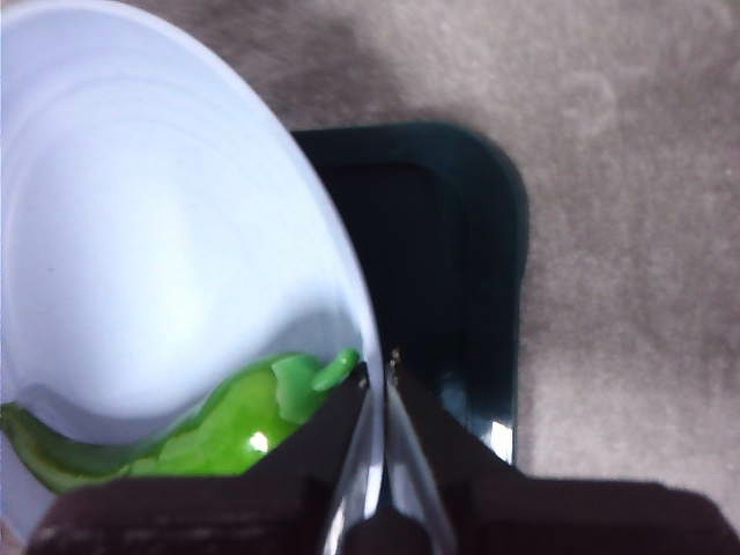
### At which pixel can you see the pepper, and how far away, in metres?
(230, 433), 0.14 m

